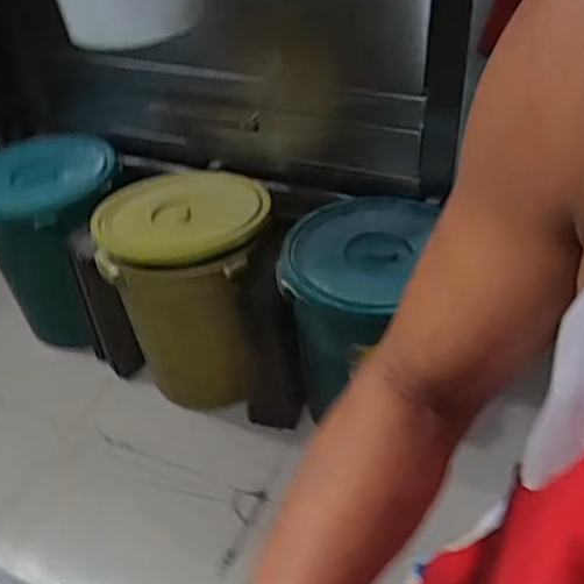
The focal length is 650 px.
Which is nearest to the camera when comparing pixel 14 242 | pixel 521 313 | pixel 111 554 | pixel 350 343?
pixel 521 313

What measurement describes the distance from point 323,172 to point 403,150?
0.20 metres

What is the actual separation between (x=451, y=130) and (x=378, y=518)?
4.473 feet

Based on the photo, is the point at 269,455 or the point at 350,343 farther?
the point at 269,455

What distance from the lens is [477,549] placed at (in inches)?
22.44

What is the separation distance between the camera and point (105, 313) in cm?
160.5

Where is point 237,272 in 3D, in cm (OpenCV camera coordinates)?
(-12.4, -4.4, 150.3)

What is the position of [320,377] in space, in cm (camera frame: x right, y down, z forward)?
(6.9, 20.7, 157.0)

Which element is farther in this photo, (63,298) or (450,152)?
(63,298)

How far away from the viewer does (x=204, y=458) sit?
1.73 meters

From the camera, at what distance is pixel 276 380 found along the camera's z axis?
167.5cm

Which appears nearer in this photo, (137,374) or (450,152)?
(450,152)

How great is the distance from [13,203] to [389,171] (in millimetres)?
994

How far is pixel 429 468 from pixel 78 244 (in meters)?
1.49

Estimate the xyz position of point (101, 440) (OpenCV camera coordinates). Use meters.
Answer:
(-0.505, 0.394, 1.721)

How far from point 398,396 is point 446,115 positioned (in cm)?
129.4

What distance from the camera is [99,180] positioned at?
1824 mm

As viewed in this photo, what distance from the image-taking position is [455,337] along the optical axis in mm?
342

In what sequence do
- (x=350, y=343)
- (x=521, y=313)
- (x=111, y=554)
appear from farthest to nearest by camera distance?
1. (x=111, y=554)
2. (x=350, y=343)
3. (x=521, y=313)

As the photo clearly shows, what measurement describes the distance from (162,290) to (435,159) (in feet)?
2.44

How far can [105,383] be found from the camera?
1.95 m

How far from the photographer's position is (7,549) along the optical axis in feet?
5.08

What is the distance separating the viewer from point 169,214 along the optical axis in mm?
1596
